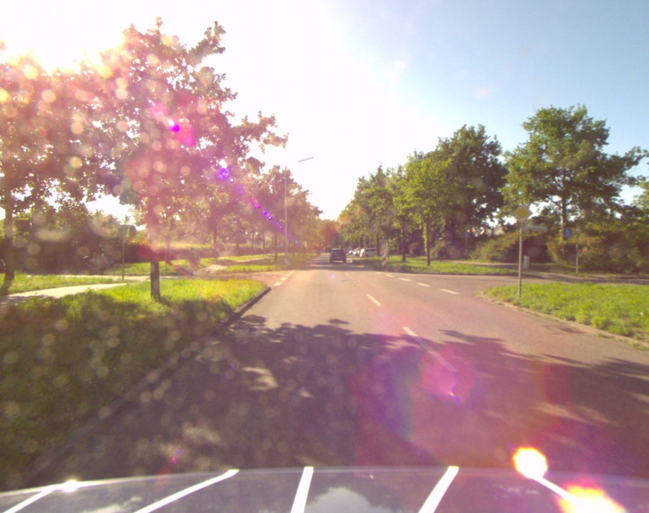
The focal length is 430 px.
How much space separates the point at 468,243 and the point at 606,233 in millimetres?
19860

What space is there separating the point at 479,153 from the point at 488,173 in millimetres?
2183

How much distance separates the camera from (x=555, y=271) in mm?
27869

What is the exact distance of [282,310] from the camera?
38.2 ft

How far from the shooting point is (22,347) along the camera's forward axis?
6.48 m

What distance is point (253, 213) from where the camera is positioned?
49.0 meters

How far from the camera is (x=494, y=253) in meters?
37.7

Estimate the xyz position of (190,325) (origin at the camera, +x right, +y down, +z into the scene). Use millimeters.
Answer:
(-2581, 1322, 8084)

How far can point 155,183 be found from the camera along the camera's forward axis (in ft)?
34.9

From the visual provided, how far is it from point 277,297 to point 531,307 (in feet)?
25.6

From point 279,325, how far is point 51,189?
276 inches

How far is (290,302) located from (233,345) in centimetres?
575

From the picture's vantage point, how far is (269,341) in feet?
25.6

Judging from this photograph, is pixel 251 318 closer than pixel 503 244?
Yes

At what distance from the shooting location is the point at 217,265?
36.1 meters

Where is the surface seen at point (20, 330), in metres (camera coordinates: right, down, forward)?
(-5.69, 1.39, 7.78)

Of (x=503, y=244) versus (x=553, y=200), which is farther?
(x=503, y=244)

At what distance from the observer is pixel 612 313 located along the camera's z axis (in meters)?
9.58

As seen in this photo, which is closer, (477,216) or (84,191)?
(84,191)

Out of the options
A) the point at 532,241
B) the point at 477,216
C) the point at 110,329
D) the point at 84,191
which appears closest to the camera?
the point at 110,329

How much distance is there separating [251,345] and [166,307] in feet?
13.9

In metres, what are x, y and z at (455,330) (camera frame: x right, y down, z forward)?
(2.63, 1.50, 8.77)

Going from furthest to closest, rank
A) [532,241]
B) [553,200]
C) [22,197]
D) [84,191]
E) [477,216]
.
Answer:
[477,216] > [532,241] > [553,200] > [84,191] > [22,197]
